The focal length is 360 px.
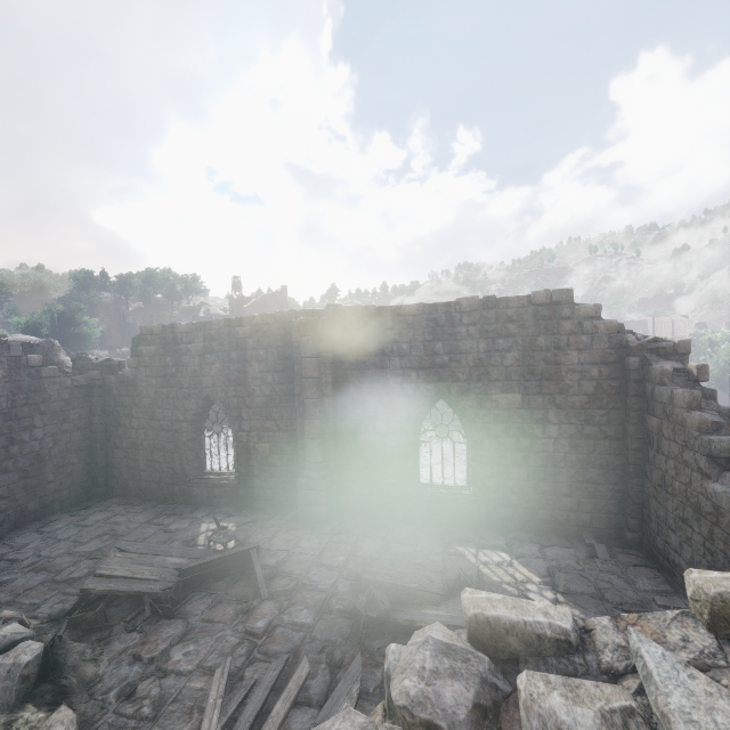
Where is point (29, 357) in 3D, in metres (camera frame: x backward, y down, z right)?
(-12.63, -0.26, -11.63)

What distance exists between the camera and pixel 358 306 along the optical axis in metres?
11.6

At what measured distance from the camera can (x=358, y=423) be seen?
12.0 metres

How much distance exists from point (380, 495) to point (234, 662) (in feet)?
20.0

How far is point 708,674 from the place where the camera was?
1.68 meters

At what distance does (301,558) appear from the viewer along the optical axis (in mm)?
9789

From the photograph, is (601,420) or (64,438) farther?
(64,438)

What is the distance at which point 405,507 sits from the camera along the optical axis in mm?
11648

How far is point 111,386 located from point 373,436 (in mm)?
10926

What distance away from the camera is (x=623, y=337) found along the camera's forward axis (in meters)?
9.87

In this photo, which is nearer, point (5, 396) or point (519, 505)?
point (519, 505)

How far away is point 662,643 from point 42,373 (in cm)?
1719

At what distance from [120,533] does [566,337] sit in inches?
591

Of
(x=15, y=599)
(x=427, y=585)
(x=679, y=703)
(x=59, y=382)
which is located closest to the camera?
(x=679, y=703)

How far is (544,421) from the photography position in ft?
34.2

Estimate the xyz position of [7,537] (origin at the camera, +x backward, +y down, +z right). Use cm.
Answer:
(-1165, 551, -1141)

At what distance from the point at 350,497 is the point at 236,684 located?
635cm

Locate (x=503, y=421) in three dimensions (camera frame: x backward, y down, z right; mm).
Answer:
(-10703, 1656, 4064)

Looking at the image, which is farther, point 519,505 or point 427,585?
point 519,505

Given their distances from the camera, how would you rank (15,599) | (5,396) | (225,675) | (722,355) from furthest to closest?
(722,355) > (5,396) > (15,599) > (225,675)

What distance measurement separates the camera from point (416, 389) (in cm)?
1138

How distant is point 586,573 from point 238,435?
36.4ft

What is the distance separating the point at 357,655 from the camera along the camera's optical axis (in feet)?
21.0
